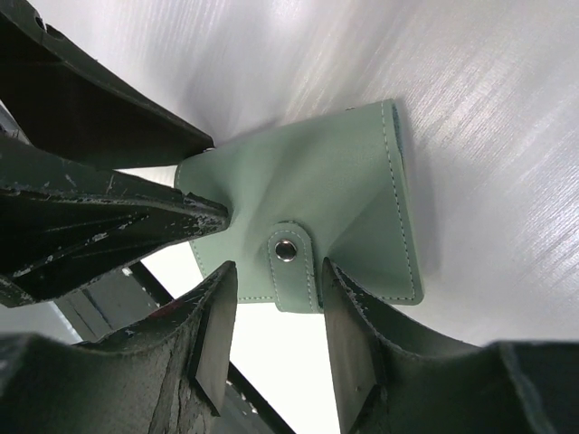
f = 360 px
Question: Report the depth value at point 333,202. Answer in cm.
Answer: Roughly 13.6 cm from the viewpoint.

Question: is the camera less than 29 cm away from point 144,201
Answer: Yes

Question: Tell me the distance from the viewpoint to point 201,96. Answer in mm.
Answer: Close to 177 mm.

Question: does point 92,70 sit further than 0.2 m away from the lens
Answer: No

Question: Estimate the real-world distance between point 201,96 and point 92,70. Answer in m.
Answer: 0.053 m or so.

